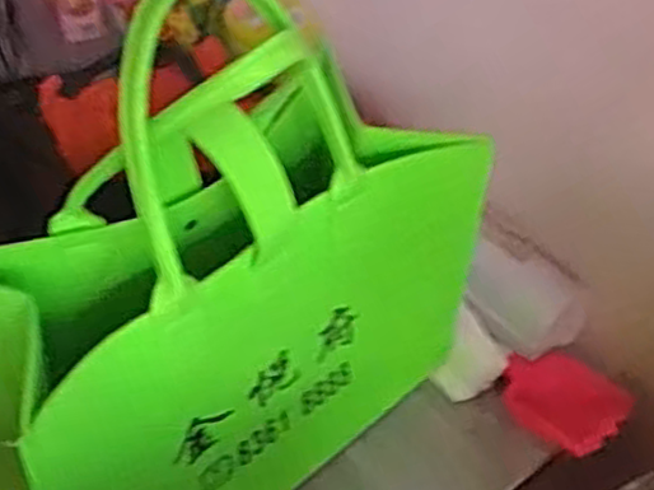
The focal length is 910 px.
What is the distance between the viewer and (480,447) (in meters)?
0.77

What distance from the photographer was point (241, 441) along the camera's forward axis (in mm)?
662

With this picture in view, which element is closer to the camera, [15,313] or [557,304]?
[15,313]

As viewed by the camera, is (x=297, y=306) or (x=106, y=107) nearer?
(x=297, y=306)

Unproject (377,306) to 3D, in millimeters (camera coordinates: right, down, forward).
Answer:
(40, 49, 716)

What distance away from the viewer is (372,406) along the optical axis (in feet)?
2.53

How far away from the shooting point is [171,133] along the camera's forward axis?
50.4 cm

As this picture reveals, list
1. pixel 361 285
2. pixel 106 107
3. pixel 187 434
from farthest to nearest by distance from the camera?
pixel 106 107, pixel 361 285, pixel 187 434

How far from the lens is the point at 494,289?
2.744ft

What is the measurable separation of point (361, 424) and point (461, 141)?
0.27m

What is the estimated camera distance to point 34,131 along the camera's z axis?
89.8cm

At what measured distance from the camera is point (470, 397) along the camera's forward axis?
802mm

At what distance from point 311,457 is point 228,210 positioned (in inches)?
8.82

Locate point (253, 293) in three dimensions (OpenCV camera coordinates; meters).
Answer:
(-0.047, 0.032, 0.589)

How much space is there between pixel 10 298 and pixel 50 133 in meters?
0.40

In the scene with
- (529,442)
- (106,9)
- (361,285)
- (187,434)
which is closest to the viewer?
(187,434)

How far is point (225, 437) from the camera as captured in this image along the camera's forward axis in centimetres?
64.6

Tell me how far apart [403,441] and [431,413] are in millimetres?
37

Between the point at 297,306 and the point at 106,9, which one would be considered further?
the point at 106,9

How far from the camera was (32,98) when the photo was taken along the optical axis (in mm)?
918

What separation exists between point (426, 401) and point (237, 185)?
1.084 feet

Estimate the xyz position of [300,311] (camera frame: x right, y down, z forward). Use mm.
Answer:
(-18, 47, 645)

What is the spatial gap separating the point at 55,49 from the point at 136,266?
0.81 m
